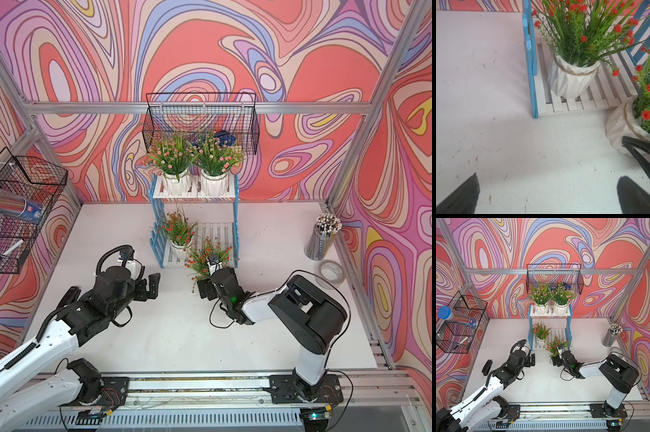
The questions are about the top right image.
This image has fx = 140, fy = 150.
From the camera, how far is the rack at <530, 55>? Write numbers in words.
Answer:
sixteen centimetres
What's the range from the camera to the surface at <541, 167>? Write numbers in words.
Answer:
twenty-five centimetres
What depth would a depth sensor at the camera report for the surface at <581, 128>? Write numbers in words.
Answer:
twenty-nine centimetres
